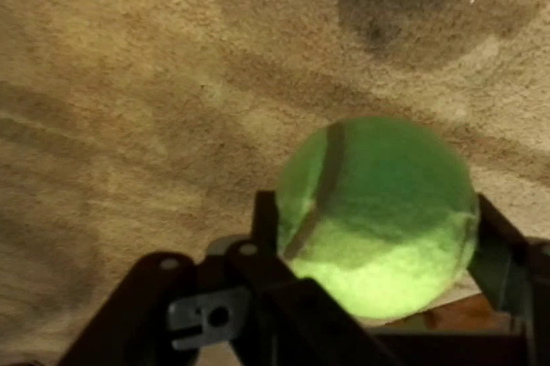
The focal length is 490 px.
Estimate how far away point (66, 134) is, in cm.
28.4
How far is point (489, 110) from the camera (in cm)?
25.4
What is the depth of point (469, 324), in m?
0.38
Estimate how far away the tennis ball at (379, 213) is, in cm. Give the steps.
True size ≈ 5.9 cm
Opposite edges: (294, 152), (462, 274)
Apparent size = √((462 - 294)² + (274 - 152)²) = 208 px
Distance = focal length · true size / apparent size = 490 · 5.9 / 208 = 13.9 cm
